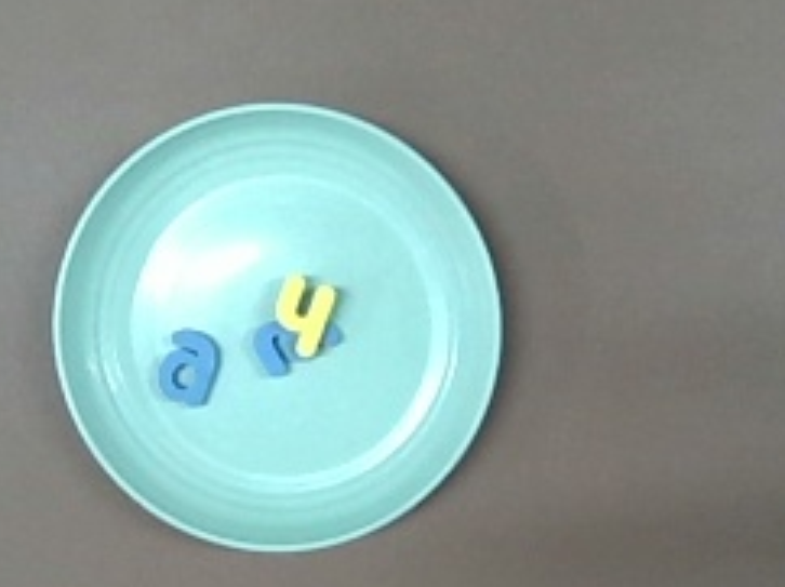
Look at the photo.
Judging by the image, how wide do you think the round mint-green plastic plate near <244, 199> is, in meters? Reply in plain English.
From the image, the width of the round mint-green plastic plate near <244, 199> is estimated at 0.199 meters.
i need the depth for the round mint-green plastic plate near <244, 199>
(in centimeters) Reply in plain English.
Seen from the camera, the round mint-green plastic plate near <244, 199> lies at a depth of 57.1 centimeters.
